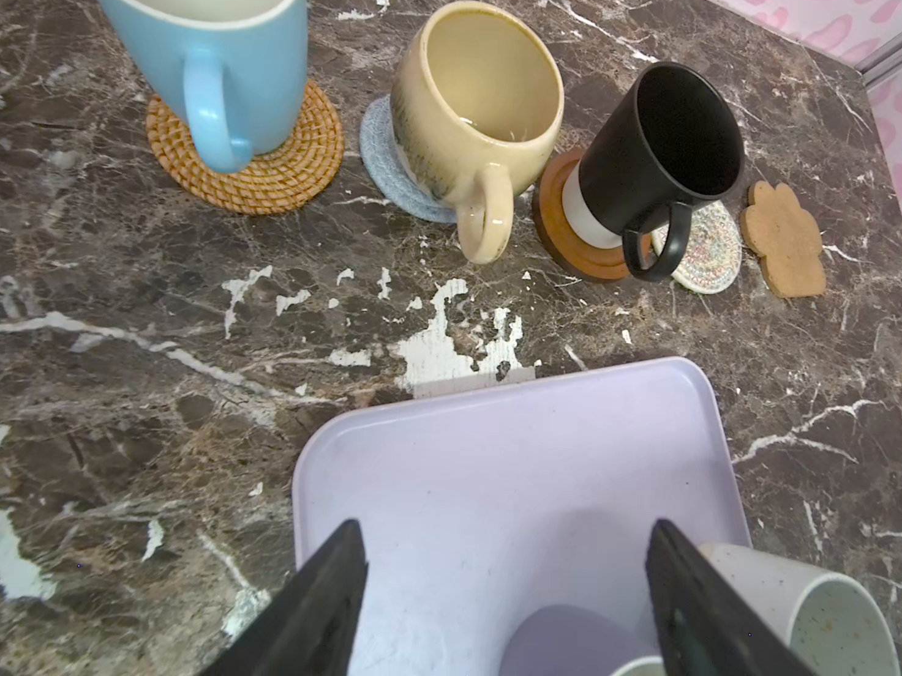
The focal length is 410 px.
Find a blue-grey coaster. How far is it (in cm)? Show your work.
Pixel: (382, 163)
Endpoints: (365, 110), (426, 219)
Size in pixels = √((426 - 365)² + (219 - 110)²) = 125 px
Real size ≈ 8.4 cm
Depth = focal length · real size / size in pixels = 410 · 8.4 / 125 = 27.6 cm
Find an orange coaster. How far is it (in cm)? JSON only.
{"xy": [287, 175], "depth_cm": 26.0}
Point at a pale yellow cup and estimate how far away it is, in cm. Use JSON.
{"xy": [477, 108], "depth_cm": 29.1}
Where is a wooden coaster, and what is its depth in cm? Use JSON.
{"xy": [556, 227], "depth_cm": 32.2}
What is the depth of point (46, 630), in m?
0.180
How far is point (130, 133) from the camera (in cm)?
23.9
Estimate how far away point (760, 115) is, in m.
0.484
